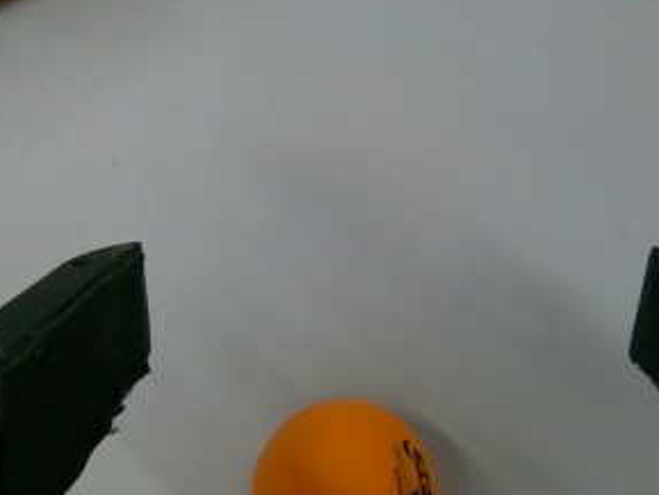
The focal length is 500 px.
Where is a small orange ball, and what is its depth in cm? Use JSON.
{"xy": [345, 450], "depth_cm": 9.9}
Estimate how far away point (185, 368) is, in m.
0.144
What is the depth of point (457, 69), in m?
0.219
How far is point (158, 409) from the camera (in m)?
0.137
